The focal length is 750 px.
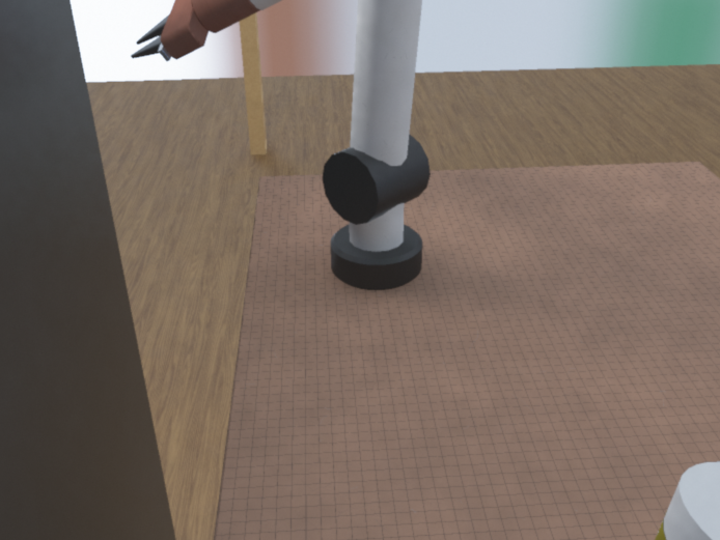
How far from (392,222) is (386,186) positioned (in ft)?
0.17

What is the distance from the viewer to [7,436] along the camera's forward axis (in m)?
0.65

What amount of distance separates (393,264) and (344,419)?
0.19m

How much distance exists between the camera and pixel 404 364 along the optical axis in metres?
0.63

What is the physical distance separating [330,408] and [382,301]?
16.0 cm

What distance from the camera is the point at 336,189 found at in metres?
0.70

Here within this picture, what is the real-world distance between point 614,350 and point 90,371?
588mm

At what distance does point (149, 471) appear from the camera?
115.2 centimetres

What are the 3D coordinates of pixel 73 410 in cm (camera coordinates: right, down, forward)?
(-31.2, 15.3, 81.5)

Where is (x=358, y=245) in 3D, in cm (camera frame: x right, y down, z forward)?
(-0.1, -2.4, 73.0)

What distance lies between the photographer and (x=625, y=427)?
560 millimetres

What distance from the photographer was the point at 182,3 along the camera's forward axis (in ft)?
2.90

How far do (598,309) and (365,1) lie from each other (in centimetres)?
34.7

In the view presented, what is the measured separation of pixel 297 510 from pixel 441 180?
21.86 inches

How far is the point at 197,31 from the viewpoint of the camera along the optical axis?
2.779 ft

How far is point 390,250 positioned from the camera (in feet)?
2.38

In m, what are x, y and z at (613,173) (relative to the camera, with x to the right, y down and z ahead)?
(0.329, -0.125, 0.971)

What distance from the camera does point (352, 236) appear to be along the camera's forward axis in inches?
28.92
